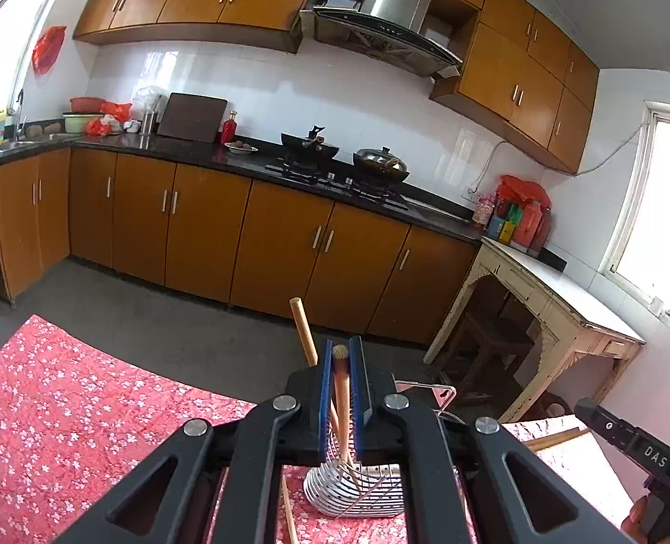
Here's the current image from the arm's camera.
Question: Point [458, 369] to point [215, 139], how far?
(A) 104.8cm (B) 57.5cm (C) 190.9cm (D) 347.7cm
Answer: (C) 190.9cm

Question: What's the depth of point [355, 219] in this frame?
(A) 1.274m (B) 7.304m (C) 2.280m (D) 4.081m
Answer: (A) 1.274m

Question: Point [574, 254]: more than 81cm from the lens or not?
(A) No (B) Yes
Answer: (B) Yes

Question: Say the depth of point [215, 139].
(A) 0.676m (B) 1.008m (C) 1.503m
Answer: (C) 1.503m

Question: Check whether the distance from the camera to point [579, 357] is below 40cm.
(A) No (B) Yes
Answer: (A) No

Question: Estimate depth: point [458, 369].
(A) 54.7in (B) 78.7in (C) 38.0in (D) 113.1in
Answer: (A) 54.7in

